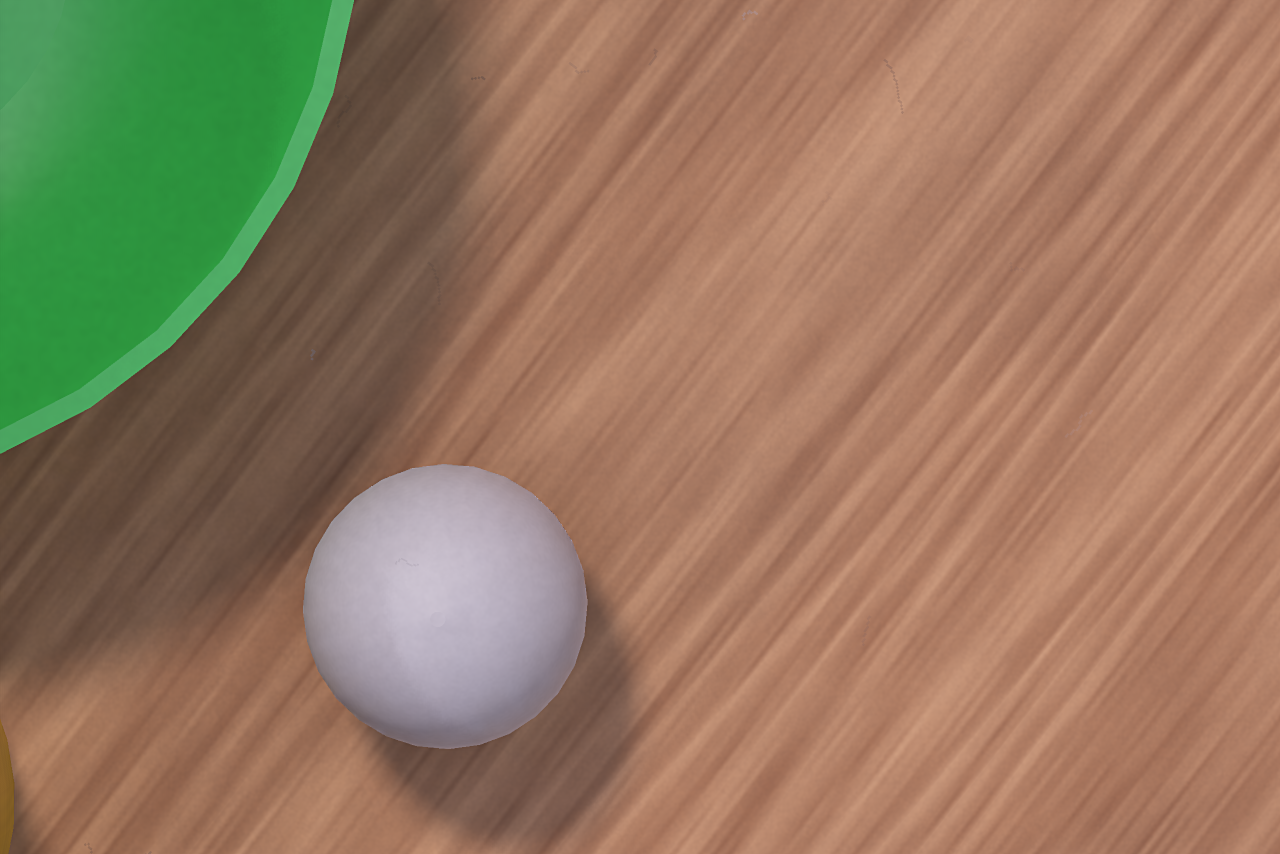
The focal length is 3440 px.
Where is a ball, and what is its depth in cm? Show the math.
Location: (445, 606)
Edge pixels: (328, 684), (563, 528)
Size in pixels = √((563 - 328)² + (684 - 528)²) = 282 px
Real size ≈ 4.2 cm
Distance from the camera = focal length × real size / size in pixels = 3440 × 4.2 / 282 = 51.2 cm
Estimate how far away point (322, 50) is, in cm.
48.3
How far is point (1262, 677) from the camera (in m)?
0.541
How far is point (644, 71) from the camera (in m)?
0.537
